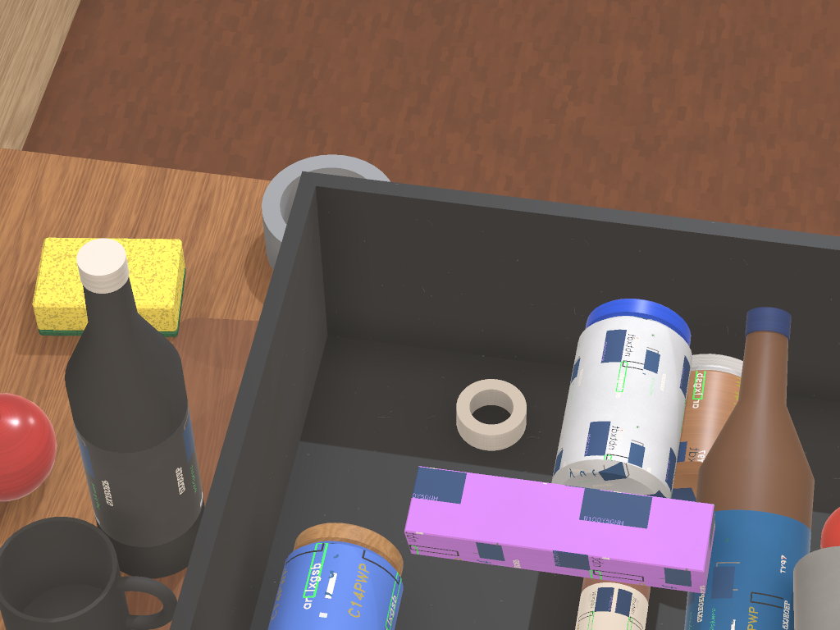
(1) please estimate depth for the bottle at x=755, y=494
Solution: 149 cm
(2) What's the camera's distance to the mug at x=70, y=581?
Solution: 161 cm
(3) Compute the norm of the vector from the mug at x=70, y=581 to the jar at x=339, y=581.
Solution: 21 cm
(4) What depth does the camera see the surface at x=84, y=569 at?
Solution: 160 cm
(5) From the camera's point of view, which is nearer: the surface at x=759, y=411 or the surface at x=53, y=202?
Solution: the surface at x=759, y=411
(6) Give an estimate of the distance between the bottle at x=755, y=494 and the surface at x=84, y=569.
Solution: 46 cm
